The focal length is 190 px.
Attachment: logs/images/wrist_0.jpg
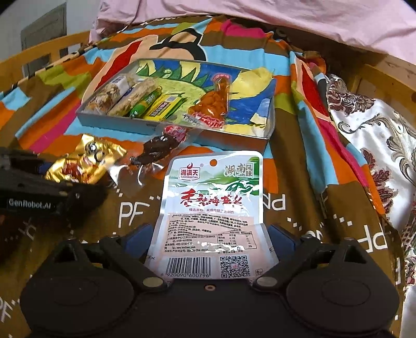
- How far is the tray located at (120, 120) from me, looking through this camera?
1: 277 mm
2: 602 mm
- 1: 277 mm
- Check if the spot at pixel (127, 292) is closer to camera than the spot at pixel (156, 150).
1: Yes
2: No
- 1: Yes
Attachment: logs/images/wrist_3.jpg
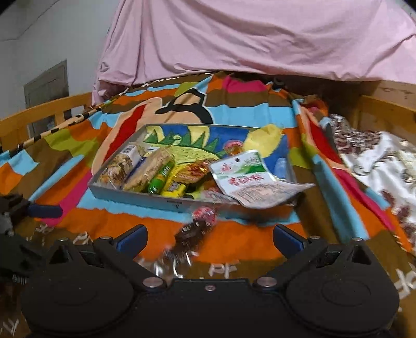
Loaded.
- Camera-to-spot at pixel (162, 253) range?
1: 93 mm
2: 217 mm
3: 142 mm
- 2: 217 mm
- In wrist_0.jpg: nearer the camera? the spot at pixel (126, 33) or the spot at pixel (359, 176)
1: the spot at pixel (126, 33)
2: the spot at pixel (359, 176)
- 2: the spot at pixel (359, 176)
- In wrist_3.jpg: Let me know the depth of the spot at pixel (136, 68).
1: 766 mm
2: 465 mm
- 1: 766 mm
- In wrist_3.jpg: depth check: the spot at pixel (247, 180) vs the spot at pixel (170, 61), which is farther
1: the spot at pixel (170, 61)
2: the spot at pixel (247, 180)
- 1: the spot at pixel (170, 61)
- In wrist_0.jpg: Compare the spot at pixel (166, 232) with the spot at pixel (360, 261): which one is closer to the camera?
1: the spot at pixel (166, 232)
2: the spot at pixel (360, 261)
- 2: the spot at pixel (360, 261)
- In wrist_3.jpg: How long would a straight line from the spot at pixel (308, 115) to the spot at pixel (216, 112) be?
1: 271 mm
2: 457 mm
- 1: 271 mm
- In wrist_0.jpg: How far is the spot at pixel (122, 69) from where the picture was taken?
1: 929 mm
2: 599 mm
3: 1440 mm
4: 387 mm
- 4: 387 mm
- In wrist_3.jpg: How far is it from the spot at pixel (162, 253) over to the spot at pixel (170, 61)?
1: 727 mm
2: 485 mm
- 1: 727 mm
